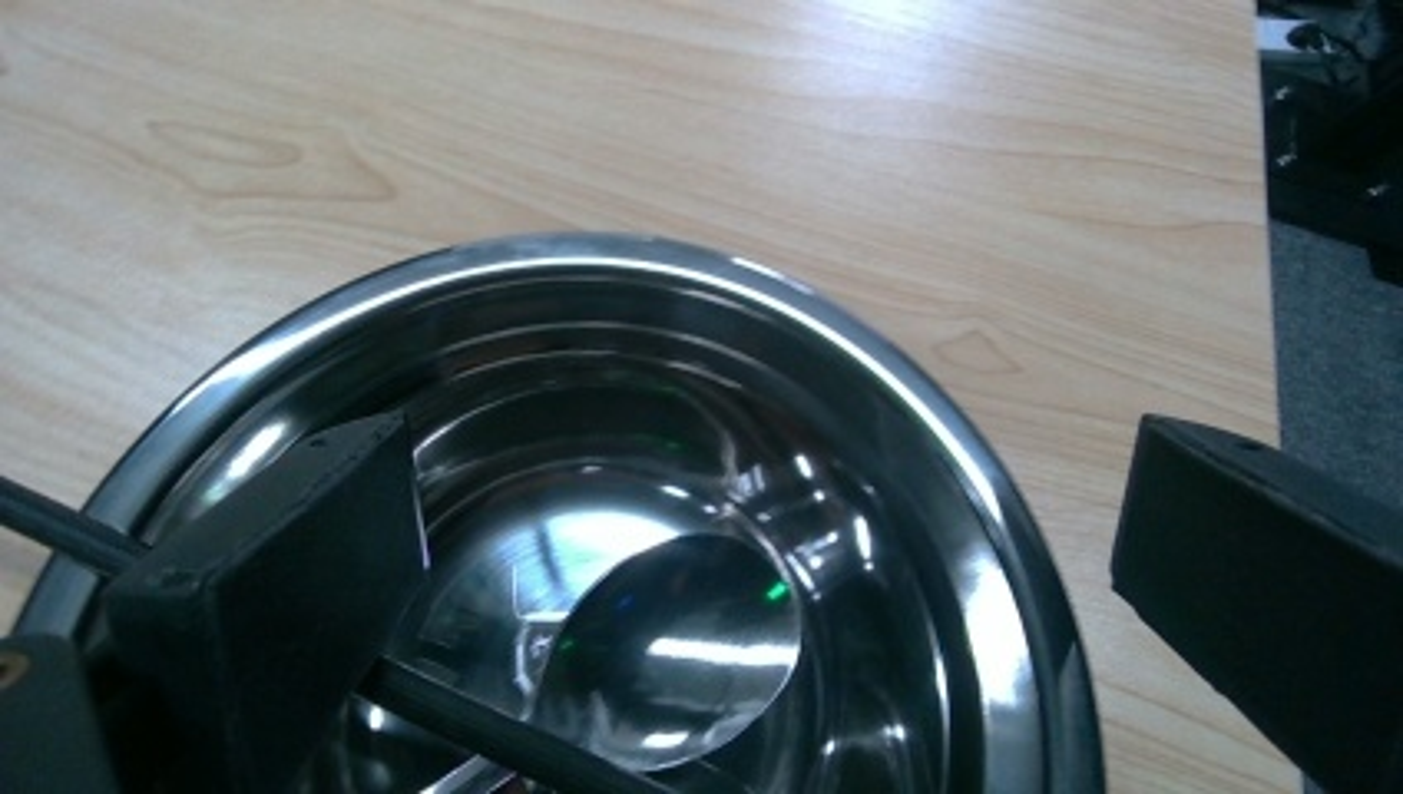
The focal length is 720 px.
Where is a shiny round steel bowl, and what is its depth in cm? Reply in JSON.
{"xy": [646, 395], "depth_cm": 13.0}
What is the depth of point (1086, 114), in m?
0.21
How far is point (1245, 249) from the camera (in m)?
0.20
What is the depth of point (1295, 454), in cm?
92.1
